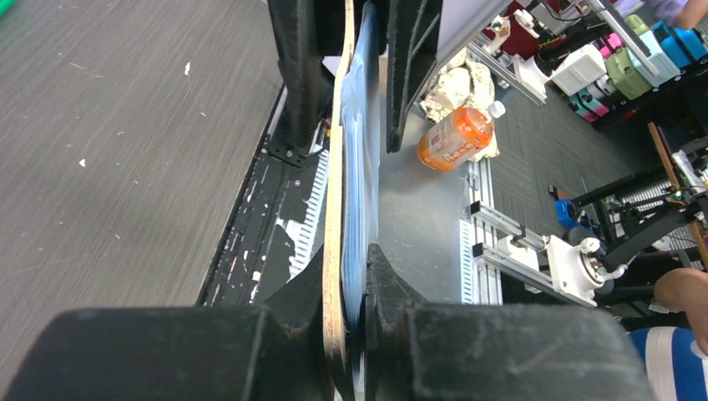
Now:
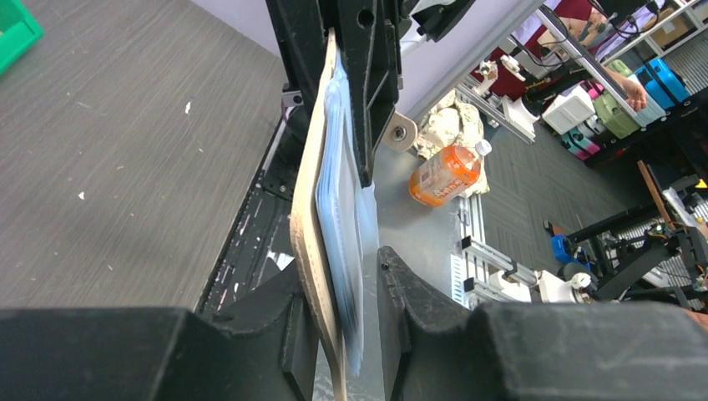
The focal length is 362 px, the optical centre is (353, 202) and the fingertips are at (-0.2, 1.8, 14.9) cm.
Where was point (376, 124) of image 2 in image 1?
[413, 78]
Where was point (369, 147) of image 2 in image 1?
[404, 106]
